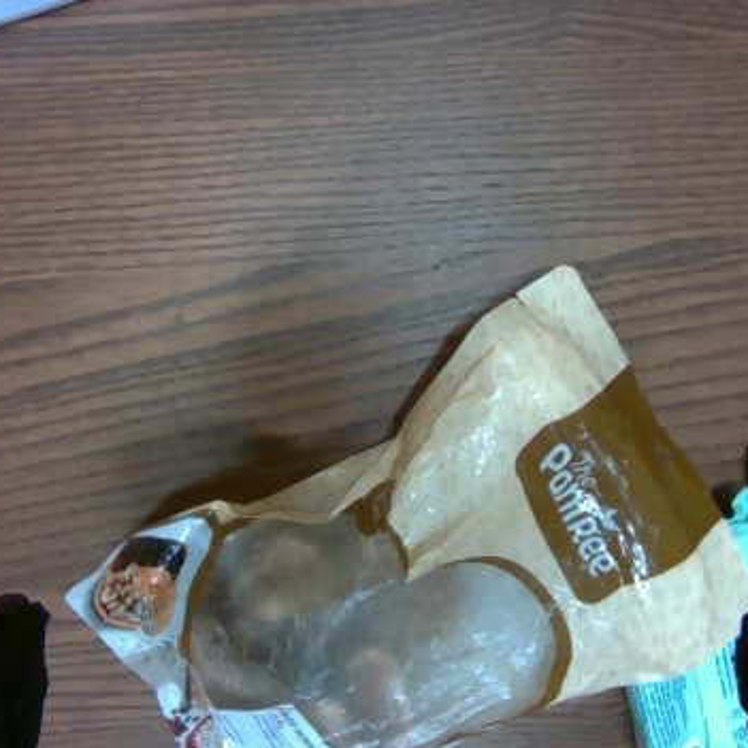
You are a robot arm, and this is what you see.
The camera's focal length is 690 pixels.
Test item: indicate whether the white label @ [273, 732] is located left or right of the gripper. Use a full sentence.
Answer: Relative to the end effector, the white label @ [273, 732] falls on the left.
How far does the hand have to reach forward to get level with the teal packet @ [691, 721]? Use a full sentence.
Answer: Looking down the gripper's axis, the fingertips are behind the teal packet @ [691, 721] by 4.7 inches.
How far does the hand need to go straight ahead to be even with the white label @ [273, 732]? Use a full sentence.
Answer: In the gripper's forward direction, the gap from the tips to the white label @ [273, 732] measures 3.6 inches.
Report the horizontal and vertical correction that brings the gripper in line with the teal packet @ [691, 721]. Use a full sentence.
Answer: The horizontal and vertical correction to target the teal packet @ [691, 721] is 4.4 inches right and 6.4 inches down.
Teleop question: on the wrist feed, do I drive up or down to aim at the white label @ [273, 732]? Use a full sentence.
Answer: Aiming the end effector at the white label @ [273, 732] requires, in the camera image, a move down.
